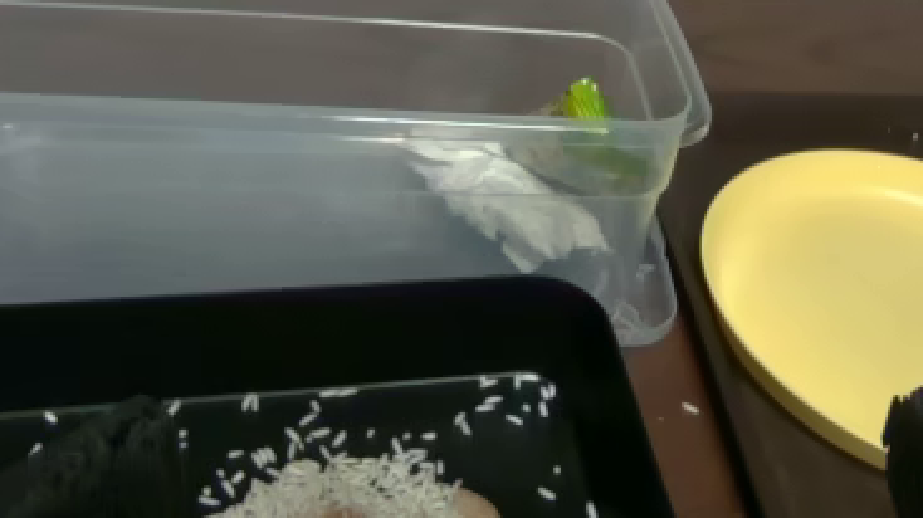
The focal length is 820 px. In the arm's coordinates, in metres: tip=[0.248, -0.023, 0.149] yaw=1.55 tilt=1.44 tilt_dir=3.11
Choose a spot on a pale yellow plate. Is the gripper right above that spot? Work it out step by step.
Pale yellow plate: at (901, 282)
Going straight down, the gripper lands: below the picture
Gap right in the picture ~ 0.178 m
Gap up in the picture ~ 0.200 m
Picture right, in the arm's axes = (cos(yaw), sin(yaw)) = (cos(1.55), sin(1.55)) = (0.021, 1.000)
Picture up, in the arm's axes = (-sin(yaw), cos(yaw)) = (-1.000, 0.021)
Move = gap right * picture right + gap up * picture up = 0.178 * (0.021, 1.000) + 0.200 * (-1.000, 0.021) = (-0.196, 0.182) m
Goal = tip + move = (0.248, -0.023) + (-0.196, 0.182) = (0.052, 0.159) m
Length of the move = sqrt((-0.196)**2 + 0.182**2) = 0.267 m
Lined up (within 0.02 m)? 0.267 >= 0.02, so no
